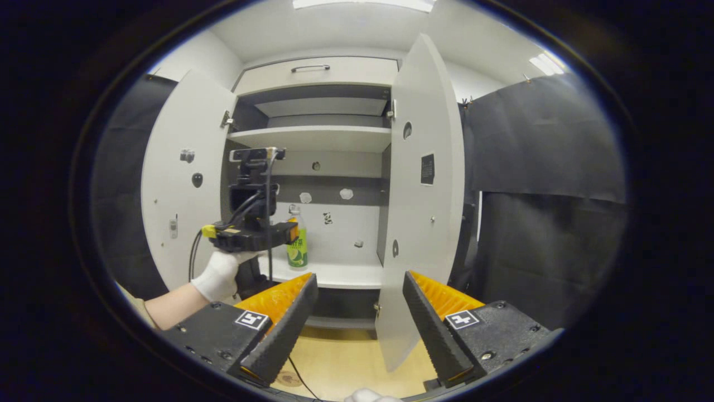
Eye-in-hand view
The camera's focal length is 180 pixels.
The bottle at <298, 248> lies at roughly 0.50 meters from the camera.
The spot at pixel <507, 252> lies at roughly 0.63 meters from the camera.
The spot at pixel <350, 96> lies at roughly 0.50 meters from the camera.
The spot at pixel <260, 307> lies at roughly 0.08 meters from the camera.
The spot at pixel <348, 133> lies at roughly 0.45 meters from the camera.
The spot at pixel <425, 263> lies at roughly 0.21 meters from the camera.
